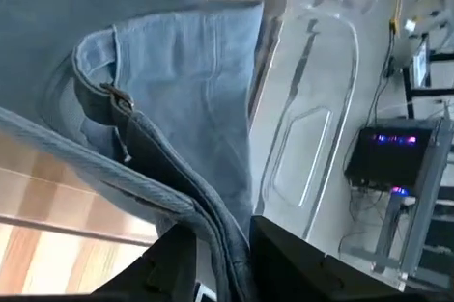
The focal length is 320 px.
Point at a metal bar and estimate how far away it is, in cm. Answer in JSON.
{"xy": [436, 157], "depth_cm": 224.8}
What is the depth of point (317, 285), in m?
0.061
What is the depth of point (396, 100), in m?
2.886
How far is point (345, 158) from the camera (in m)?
2.423
